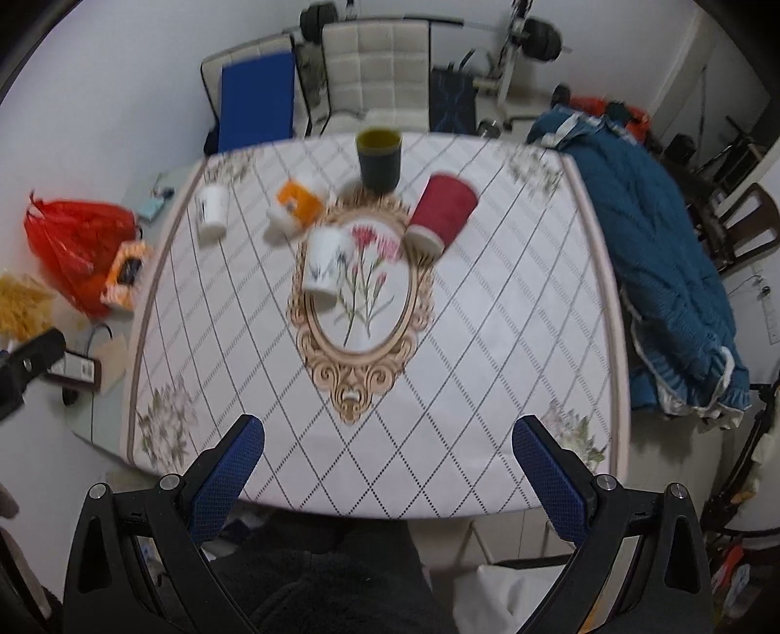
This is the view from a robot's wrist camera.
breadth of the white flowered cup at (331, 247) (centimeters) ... 5.9
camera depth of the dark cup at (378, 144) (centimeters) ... 42.6
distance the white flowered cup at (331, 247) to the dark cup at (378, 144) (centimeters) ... 20.3
